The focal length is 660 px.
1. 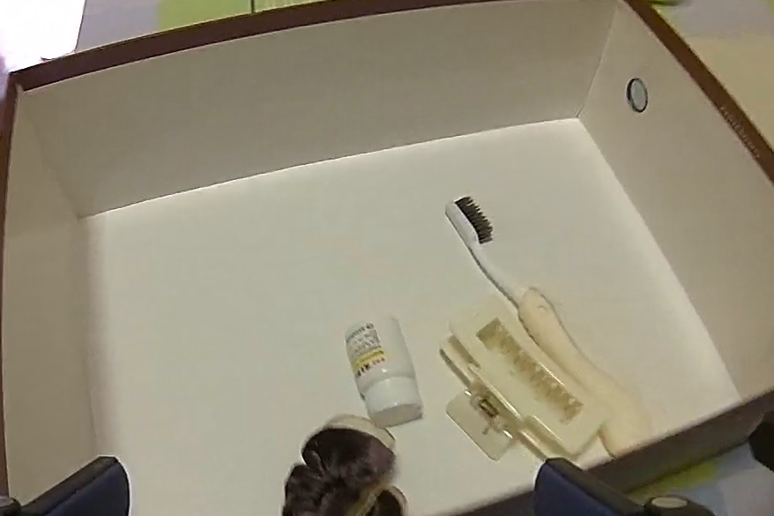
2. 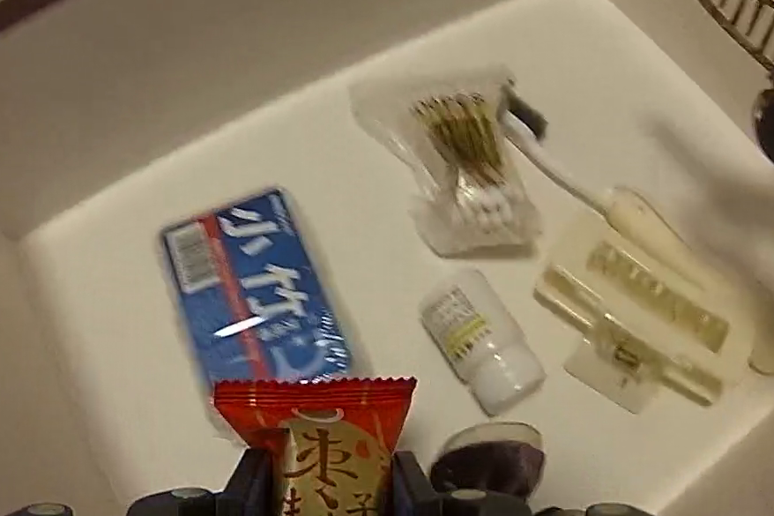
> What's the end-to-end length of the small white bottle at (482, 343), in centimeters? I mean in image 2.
4.7 cm
